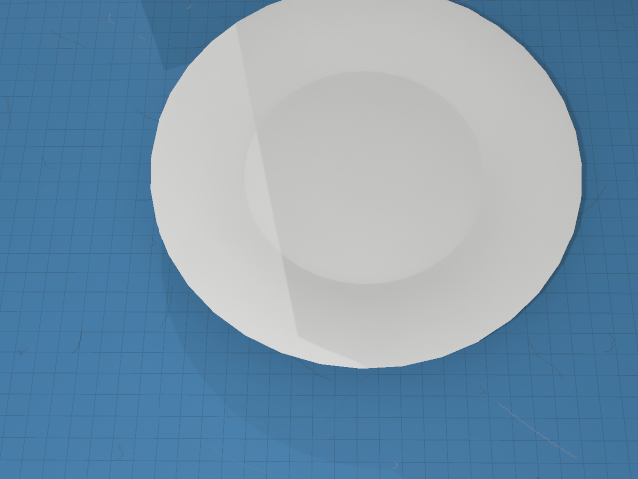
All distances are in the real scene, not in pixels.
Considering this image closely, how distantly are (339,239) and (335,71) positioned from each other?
9.4 centimetres

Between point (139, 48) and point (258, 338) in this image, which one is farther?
point (139, 48)

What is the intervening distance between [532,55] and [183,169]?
0.624ft

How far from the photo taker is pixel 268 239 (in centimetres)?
46.3

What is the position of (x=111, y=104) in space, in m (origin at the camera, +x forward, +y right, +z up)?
(0.500, -0.107, 0.069)

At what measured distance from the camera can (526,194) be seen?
0.462m

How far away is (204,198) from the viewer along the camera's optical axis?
1.526ft

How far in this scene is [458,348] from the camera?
16.79 inches

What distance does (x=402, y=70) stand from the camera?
499 mm

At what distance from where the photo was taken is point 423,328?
43.4 centimetres

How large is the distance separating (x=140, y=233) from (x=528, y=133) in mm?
195

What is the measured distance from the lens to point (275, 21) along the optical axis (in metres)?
0.500

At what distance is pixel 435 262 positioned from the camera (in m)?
0.457

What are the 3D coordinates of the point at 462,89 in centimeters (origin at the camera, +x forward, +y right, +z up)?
(49.1, 7.2, 7.5)

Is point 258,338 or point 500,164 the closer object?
point 258,338

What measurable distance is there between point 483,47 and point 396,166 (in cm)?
7.7

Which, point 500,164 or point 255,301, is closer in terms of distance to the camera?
point 255,301
